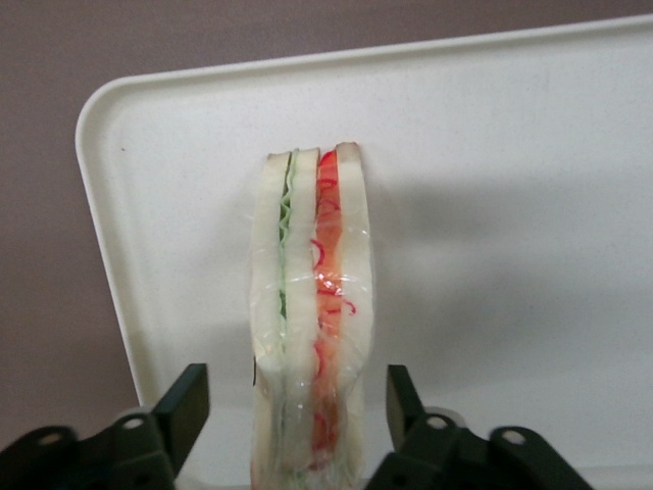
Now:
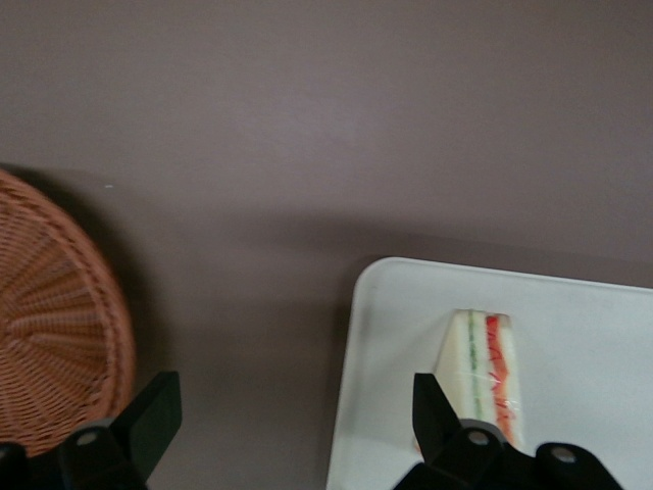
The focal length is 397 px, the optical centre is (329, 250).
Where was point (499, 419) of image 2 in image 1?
[320, 316]
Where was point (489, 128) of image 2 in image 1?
out of view
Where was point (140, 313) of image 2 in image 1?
out of view
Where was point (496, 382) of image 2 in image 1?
[320, 253]
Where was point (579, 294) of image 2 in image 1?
[476, 75]
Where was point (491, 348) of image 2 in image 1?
[322, 202]
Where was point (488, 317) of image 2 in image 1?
[322, 156]
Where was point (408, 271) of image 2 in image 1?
[166, 105]
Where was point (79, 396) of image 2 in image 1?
out of view
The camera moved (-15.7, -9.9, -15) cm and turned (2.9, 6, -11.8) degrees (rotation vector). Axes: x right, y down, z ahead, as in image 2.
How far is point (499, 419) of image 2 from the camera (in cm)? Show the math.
Match in image 1: (320, 316)
Lens distortion: small
Without the rotation = (320, 316) rotated by (-2.9, -6, 11.8) degrees = (262, 330)
Disparity in x = 262 − 499 = -237 px
Pixels from centre = 262 − 329 = -67 px
Depth = (focal length × move right − pixels from centre × move ahead) / disparity = (397 × (-15.7) − (-67) × (-15)) / (-237) = (-6232.9 − 1005) / (-237) = -7237.9 / (-237) = 30.5 cm
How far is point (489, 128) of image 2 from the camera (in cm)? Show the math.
Match in image 1: out of view, so can't triangulate
Estimated depth ≈ 32.4 cm
